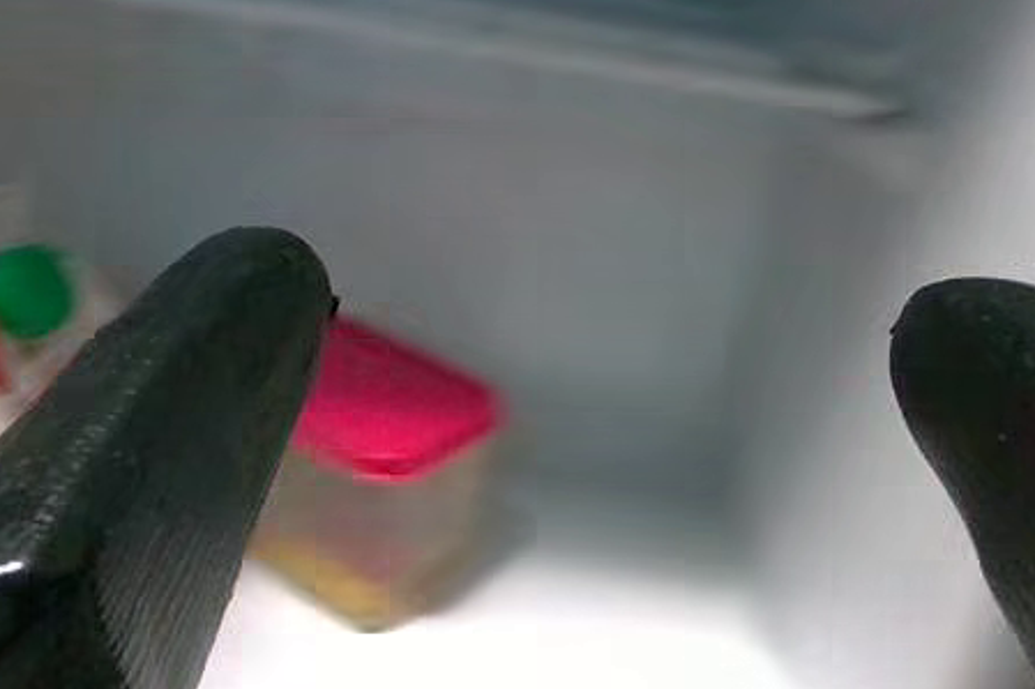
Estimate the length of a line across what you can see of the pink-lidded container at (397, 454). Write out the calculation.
True size ≈ 8.6 cm
Edges: (338, 614), (434, 357)
Size in the image = √((434 − 338)² + (614 − 357)²) = 274 px
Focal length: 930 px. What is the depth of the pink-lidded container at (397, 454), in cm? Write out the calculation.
Depth = focal length × true size ÷ size in the image = 930 × 8.6 ÷ 274 = 29.2 cm
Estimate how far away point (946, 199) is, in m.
0.237
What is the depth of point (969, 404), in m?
0.086
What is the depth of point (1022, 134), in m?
0.210
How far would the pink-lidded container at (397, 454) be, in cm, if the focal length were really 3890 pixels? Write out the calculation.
Depth = focal length × true size ÷ size in the image = 3890 × 8.6 ÷ 274 = 122.1 cm
